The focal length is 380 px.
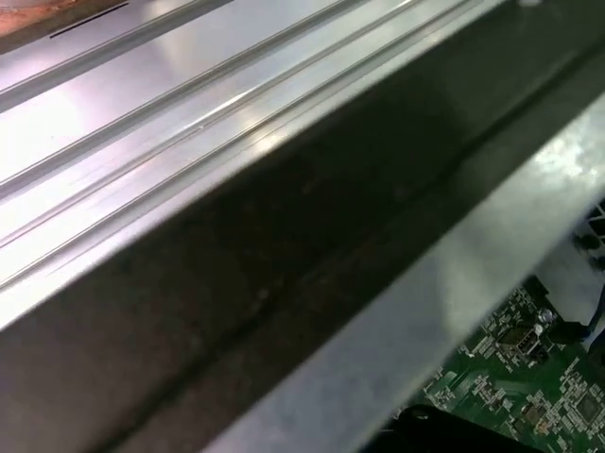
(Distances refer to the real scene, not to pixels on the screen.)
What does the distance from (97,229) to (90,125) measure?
0.06m

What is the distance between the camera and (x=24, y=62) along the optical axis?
18.8 cm

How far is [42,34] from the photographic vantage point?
0.19m

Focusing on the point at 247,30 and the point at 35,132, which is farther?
the point at 247,30

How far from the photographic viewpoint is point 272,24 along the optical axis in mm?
226

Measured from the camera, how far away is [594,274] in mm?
237

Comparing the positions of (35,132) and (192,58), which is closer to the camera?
(35,132)

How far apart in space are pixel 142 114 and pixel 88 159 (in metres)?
0.04

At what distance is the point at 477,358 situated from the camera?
0.628 ft

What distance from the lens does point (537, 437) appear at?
0.625ft

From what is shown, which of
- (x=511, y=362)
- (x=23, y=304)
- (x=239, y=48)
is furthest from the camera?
(x=239, y=48)

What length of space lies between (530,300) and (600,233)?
0.241 ft

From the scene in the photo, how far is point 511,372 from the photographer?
0.19 metres

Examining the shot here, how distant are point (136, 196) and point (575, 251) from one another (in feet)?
0.87

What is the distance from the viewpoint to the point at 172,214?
0.631 ft

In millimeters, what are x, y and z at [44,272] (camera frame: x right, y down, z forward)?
(-121, 19, 175)

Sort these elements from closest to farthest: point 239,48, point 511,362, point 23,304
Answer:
point 23,304 → point 511,362 → point 239,48

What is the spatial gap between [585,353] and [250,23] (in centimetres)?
27.1

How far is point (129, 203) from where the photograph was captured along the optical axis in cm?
18.9

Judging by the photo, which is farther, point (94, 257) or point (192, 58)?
point (192, 58)

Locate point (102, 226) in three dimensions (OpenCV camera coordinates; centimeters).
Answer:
(-9.8, -0.3, 18.5)

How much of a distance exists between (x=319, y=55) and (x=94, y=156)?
0.468 feet

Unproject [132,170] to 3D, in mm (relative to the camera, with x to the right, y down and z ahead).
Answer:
(-87, -32, 193)
